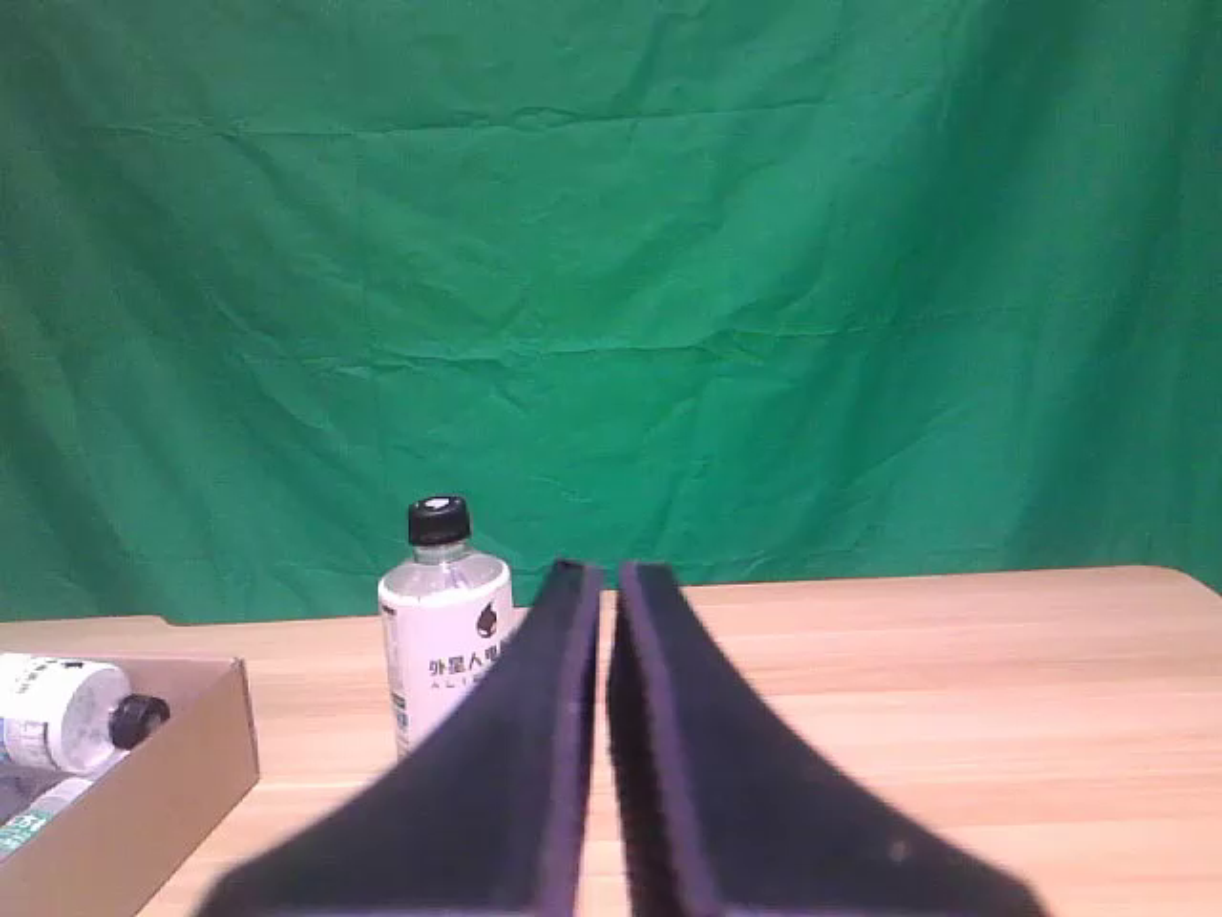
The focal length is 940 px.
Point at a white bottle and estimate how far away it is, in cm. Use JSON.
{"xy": [443, 623], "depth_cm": 44.7}
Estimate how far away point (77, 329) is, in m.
1.134
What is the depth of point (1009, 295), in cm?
103.3
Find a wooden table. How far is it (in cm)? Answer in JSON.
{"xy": [955, 707], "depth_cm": 61.2}
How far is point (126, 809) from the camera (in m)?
0.461
